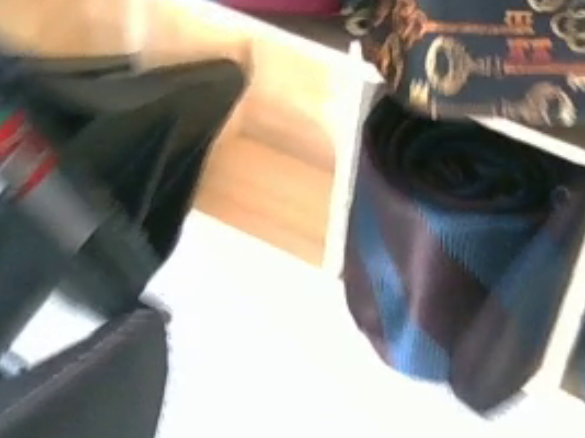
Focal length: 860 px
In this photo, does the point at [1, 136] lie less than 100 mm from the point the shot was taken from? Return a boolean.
False
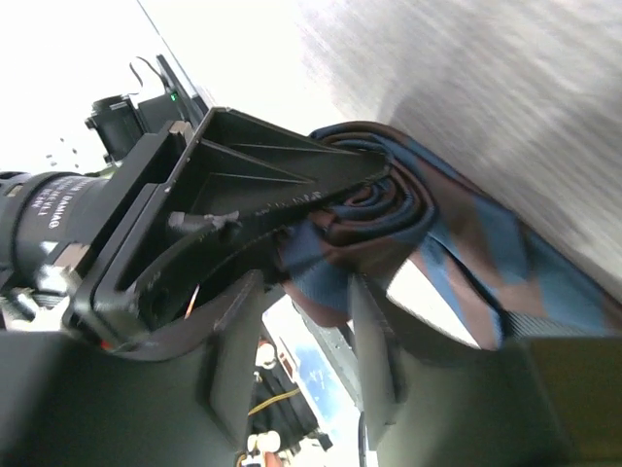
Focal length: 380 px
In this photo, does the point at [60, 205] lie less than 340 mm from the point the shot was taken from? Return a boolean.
True
